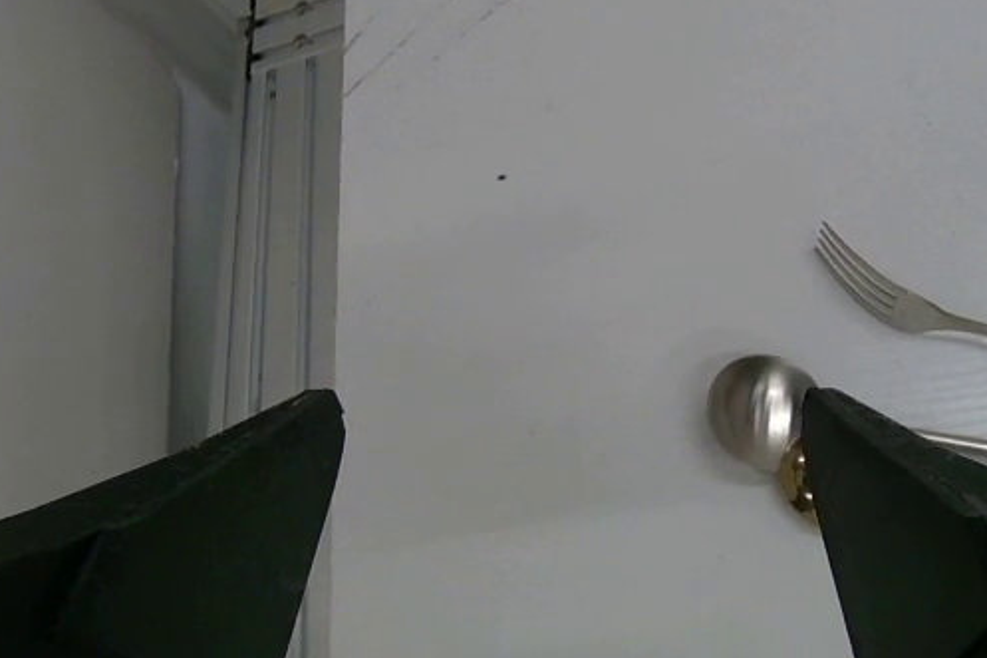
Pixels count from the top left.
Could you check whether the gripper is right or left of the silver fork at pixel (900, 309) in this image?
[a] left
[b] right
[a] left
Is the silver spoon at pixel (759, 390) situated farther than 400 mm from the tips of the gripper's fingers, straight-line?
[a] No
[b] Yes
[a] No
